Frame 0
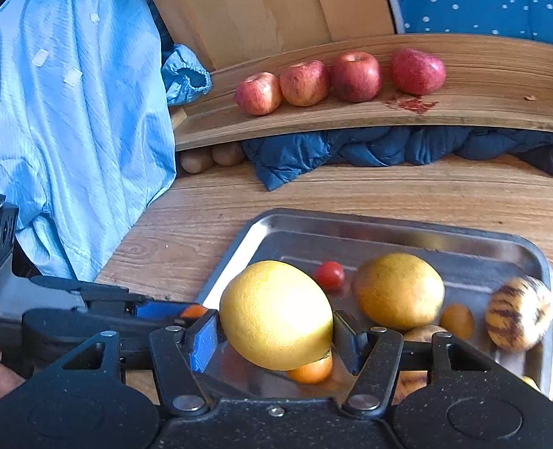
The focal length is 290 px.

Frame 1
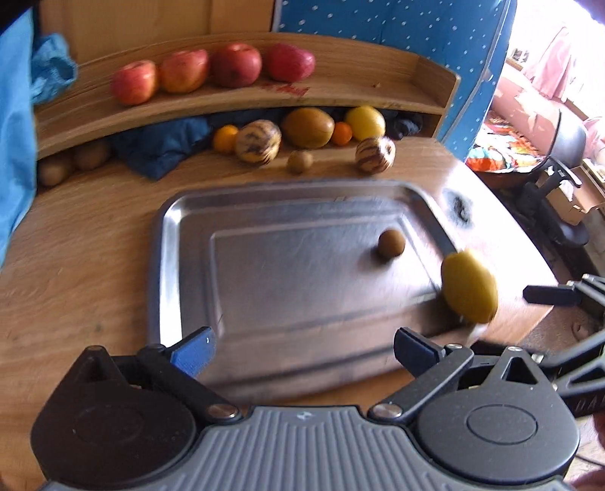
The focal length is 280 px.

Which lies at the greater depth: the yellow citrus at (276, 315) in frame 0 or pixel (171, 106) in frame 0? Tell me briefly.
Pixel (171, 106) in frame 0, by depth.

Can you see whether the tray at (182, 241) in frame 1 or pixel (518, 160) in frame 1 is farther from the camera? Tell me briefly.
Pixel (518, 160) in frame 1 is further away.

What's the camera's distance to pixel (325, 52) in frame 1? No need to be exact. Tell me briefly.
Close to 36 centimetres.

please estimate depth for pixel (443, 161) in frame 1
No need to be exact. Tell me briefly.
Looks like 41 centimetres.

